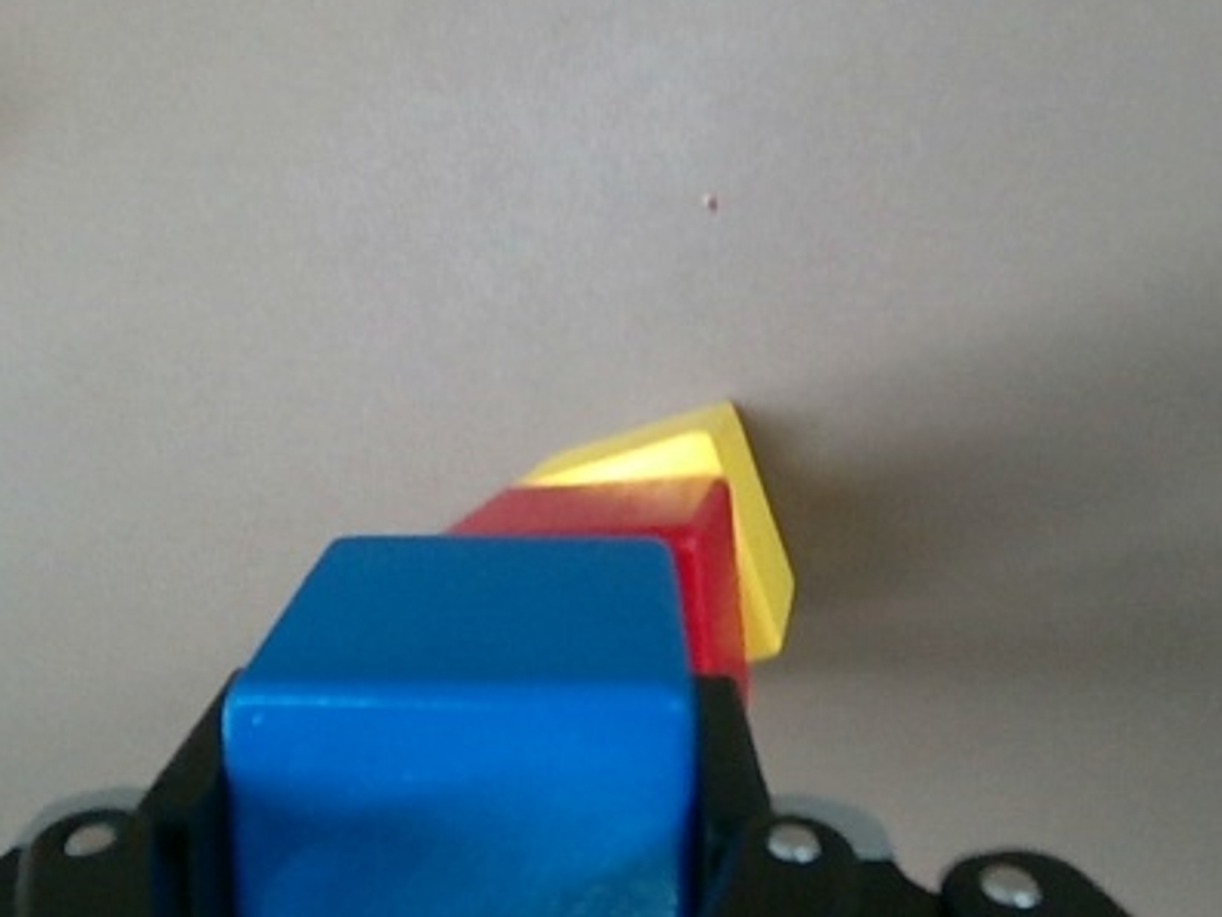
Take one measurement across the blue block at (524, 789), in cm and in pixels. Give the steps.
Physical size ≈ 4.9 cm
Endpoints: (232, 789), (694, 789)
Size in the image = 694 − 232 = 462 px
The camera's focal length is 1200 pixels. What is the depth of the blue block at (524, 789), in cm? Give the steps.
Distance from the camera = focal length × physical size / size in the image = 1200 × 4.9 / 462 = 12.7 cm
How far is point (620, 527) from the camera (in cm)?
19.9
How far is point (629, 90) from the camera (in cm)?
29.7
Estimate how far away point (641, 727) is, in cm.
12.5
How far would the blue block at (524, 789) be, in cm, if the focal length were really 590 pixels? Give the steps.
Distance from the camera = focal length × physical size / size in the image = 590 × 4.9 / 462 = 6.3 cm
